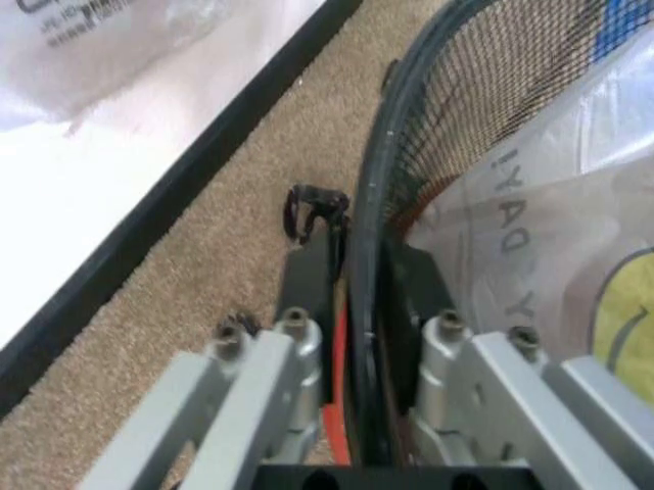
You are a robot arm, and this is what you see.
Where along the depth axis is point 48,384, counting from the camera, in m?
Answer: Depth: 0.282 metres.
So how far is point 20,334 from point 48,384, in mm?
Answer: approx 65 millimetres
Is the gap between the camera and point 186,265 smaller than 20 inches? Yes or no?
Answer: yes
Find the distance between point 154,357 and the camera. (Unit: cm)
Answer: Around 30.2 centimetres.
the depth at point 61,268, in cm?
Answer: Point 61,268 sits about 23.8 centimetres away.
